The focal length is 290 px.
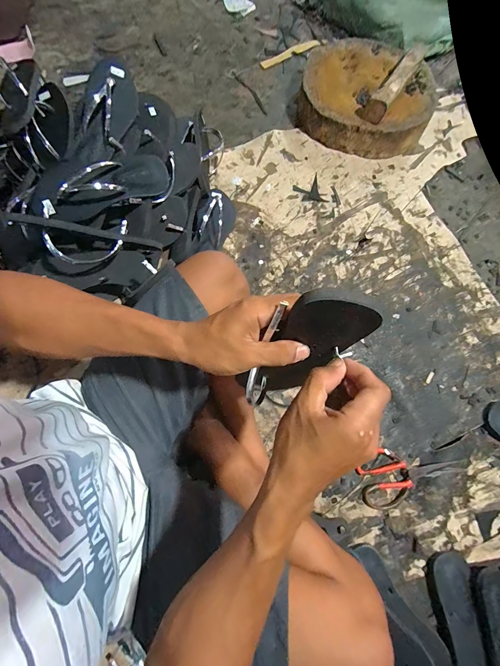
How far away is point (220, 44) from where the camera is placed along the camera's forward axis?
95.8 centimetres

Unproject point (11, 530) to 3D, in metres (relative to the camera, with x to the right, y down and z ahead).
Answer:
(-0.152, 0.126, 0.188)

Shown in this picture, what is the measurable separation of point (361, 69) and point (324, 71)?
0.108m

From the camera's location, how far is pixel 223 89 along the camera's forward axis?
0.903m

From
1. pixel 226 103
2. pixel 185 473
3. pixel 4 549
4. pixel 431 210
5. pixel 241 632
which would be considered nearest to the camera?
pixel 4 549

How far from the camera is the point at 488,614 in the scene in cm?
50.7

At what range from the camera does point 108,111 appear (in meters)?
0.566

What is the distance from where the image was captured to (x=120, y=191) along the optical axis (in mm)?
550

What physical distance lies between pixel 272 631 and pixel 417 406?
0.474m

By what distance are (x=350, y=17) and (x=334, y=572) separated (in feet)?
5.090

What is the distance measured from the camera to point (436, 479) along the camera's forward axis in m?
0.571

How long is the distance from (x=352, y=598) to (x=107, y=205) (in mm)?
724

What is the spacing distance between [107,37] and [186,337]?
122.2 cm

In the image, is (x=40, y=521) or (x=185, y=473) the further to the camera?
(x=185, y=473)

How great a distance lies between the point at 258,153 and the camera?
31.62 inches

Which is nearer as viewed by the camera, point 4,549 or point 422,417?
point 4,549

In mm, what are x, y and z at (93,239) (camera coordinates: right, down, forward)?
(-286, -171, 539)

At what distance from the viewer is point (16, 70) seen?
61.3 centimetres

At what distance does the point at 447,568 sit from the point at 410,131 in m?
0.989

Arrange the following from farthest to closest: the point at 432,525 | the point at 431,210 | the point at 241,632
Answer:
the point at 431,210
the point at 432,525
the point at 241,632

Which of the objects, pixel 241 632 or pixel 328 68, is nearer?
pixel 241 632

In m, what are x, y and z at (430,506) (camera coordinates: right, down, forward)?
(0.345, 0.332, 0.563)

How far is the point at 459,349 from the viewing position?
654mm
